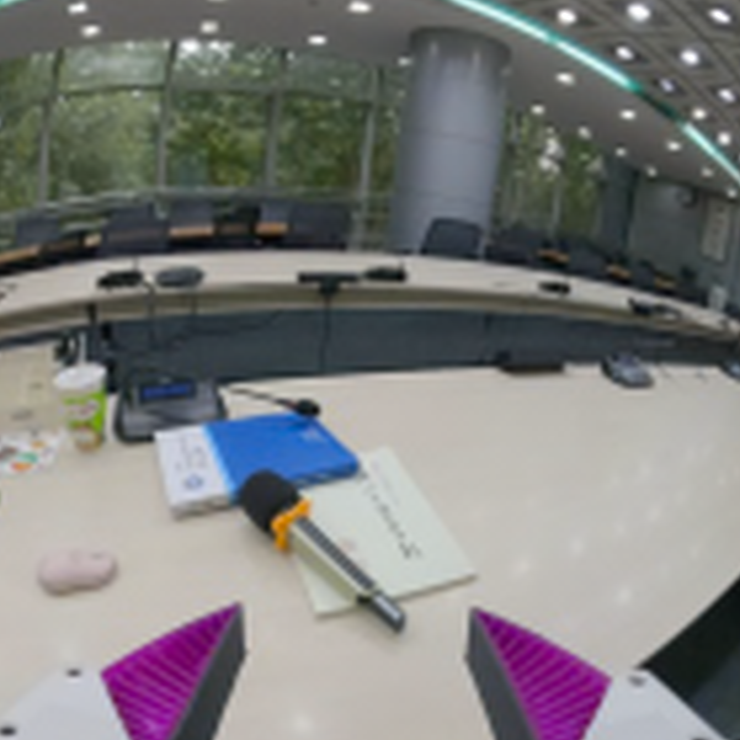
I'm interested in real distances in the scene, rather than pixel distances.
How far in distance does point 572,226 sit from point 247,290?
7.609 m

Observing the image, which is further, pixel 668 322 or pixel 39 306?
pixel 668 322

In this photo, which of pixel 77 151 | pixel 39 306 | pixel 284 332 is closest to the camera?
pixel 39 306

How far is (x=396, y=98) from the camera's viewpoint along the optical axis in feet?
17.789

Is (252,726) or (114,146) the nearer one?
(252,726)

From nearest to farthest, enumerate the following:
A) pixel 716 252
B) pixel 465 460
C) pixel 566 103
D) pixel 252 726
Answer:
pixel 252 726
pixel 465 460
pixel 566 103
pixel 716 252

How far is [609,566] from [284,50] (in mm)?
5920

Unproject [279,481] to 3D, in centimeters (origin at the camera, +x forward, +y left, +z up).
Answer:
(55.8, 11.2, -13.6)

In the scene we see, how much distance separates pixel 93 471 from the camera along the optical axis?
63.3 cm

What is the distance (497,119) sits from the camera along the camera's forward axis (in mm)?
3838

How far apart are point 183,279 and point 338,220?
1.727 meters

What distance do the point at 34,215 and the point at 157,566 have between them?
5.260 metres

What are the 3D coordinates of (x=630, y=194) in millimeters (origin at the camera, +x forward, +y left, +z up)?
(8140, -5407, 3895)

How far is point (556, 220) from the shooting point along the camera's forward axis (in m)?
7.518

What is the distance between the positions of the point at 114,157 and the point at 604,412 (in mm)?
5236

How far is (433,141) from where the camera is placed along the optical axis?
384.8cm

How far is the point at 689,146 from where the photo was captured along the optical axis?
4912 mm

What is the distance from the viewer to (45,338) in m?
2.180

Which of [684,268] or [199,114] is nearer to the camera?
[199,114]

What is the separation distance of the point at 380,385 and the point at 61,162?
197.18 inches

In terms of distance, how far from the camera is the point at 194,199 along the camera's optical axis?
4819 mm

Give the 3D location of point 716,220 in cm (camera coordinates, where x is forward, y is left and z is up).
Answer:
(647.6, -638.1, 308.8)

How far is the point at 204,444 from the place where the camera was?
69.8 cm
